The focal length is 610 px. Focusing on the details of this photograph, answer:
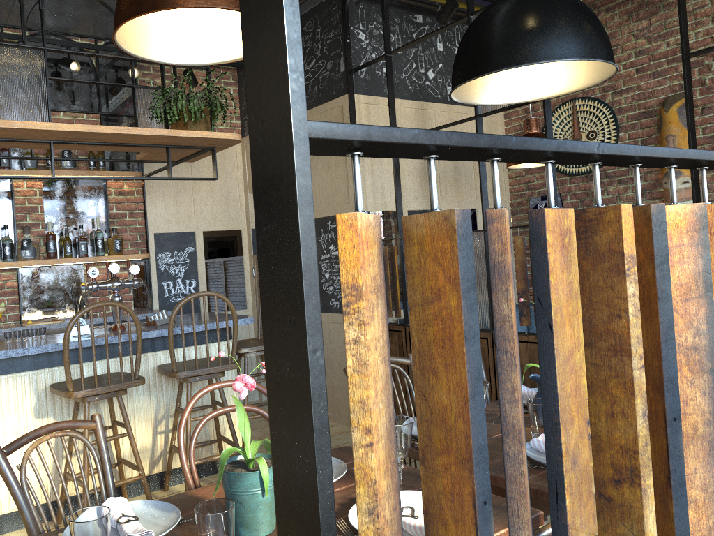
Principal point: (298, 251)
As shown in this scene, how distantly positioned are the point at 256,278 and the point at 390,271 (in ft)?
5.23

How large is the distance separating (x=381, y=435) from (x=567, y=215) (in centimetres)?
27

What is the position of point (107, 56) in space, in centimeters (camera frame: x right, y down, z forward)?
(-119, -121, 381)

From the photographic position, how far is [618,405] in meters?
0.56

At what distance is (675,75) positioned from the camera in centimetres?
432

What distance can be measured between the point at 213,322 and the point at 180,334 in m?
0.22

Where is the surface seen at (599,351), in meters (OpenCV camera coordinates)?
(0.28, 0.09, 0.57)

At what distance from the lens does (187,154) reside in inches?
173

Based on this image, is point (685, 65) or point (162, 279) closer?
point (685, 65)

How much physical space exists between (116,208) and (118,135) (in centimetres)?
177

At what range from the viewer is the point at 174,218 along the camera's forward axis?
18.2 feet

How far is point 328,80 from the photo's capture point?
477cm

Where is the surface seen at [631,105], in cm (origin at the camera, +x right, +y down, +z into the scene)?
(248, -109, 459)

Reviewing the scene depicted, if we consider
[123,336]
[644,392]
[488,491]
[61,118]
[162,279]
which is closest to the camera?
[488,491]

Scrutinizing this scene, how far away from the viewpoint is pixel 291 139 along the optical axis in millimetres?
353

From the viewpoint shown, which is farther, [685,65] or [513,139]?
[685,65]

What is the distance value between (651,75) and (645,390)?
4722mm

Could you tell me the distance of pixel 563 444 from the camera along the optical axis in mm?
506

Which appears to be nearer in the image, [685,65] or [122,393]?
[685,65]

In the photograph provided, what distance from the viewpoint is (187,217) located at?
561 cm

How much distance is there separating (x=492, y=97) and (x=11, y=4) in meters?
3.74

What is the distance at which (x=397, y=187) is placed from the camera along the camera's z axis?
13.7ft

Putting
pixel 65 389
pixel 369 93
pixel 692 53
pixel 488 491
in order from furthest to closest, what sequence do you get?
1. pixel 369 93
2. pixel 65 389
3. pixel 692 53
4. pixel 488 491
